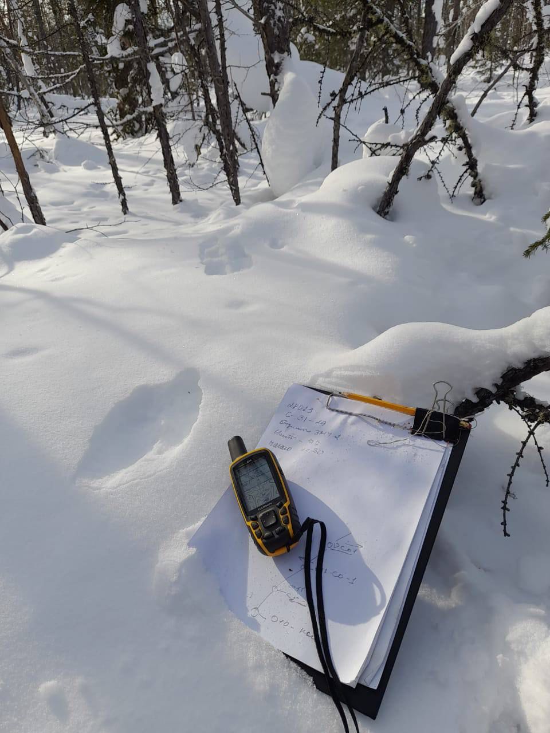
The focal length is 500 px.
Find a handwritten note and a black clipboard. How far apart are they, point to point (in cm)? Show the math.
Handwritten note: at (354, 517), depth ≈ 56.5 cm
Black clipboard: at (363, 692), depth ≈ 47.3 cm
Gap in the image plane ≈ 13.9 cm
Depth gap = 56.5 - 47.3 = 9.2 cm
Distance = √(gap in the image plane² + depth gap²) = √(13.9² + 9.2²) = 16.7 cm
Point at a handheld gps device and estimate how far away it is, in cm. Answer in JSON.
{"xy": [264, 499], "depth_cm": 57.0}
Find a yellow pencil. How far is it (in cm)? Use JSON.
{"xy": [389, 405], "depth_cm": 64.2}
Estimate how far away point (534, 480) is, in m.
0.686
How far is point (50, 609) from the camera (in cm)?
52.0
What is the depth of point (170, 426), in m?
0.714
